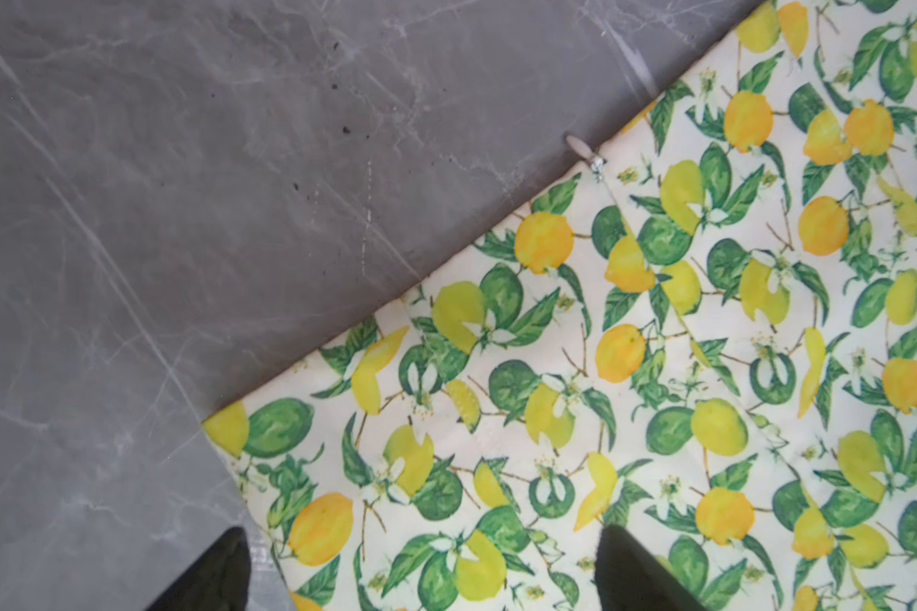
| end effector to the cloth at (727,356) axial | 9 centimetres. |
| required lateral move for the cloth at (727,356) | Right. |
